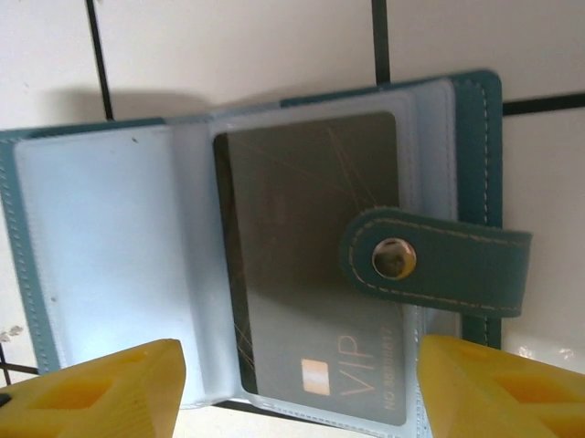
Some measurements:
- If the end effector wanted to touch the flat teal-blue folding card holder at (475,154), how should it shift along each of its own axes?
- 4.3 centimetres to the right, then 4.8 centimetres up, then 1.9 centimetres forward.
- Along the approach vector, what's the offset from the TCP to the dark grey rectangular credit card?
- Around 2.3 centimetres.
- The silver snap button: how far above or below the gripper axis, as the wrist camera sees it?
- 2.8 centimetres up.
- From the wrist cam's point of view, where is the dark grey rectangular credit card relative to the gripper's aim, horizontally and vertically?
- 0.0 centimetres to the right, then 2.2 centimetres up.
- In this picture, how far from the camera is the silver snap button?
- Around 8.2 centimetres.
